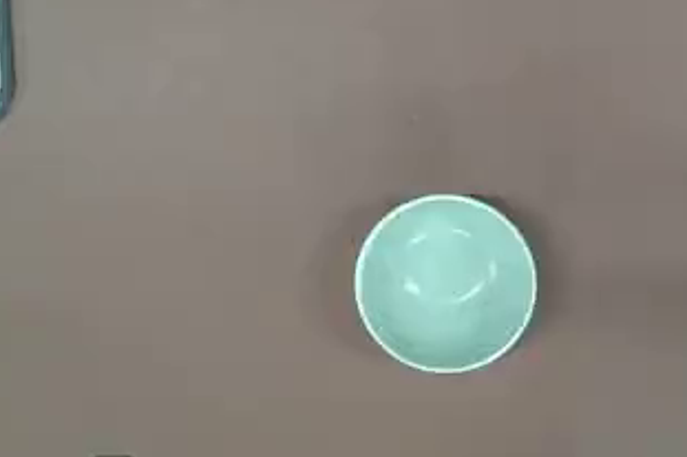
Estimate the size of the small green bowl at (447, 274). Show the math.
Physical span ~ 12.4 cm
Opposite edges: (354, 283), (535, 283)
Span in pixels = 535 - 354 = 181 px
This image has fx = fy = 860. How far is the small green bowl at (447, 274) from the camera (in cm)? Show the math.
Depth = focal length * physical span / span in pixels = 860 * 12.4 / 181 = 58.9 cm
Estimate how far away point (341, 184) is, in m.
0.622
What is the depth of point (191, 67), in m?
0.617
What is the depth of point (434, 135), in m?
0.615
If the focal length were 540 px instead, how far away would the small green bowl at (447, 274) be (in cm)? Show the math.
Depth = focal length * physical span / span in pixels = 540 * 12.4 / 181 = 37.0 cm
